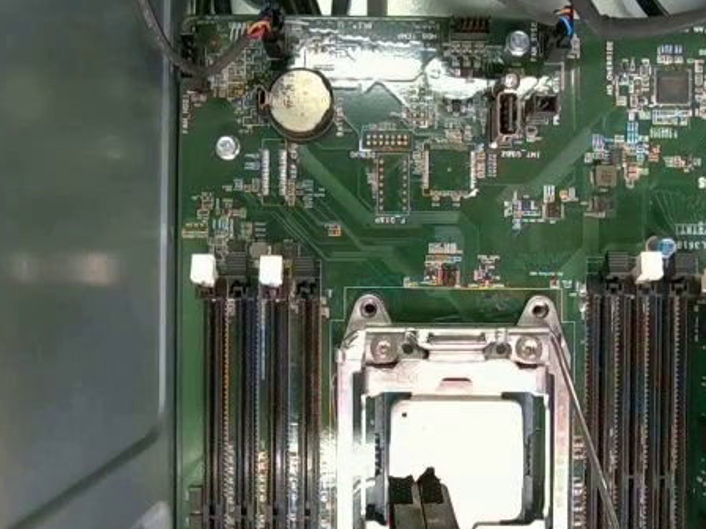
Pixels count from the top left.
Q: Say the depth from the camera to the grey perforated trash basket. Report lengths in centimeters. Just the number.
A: no grey perforated trash basket in this image
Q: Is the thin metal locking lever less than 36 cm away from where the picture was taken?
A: yes
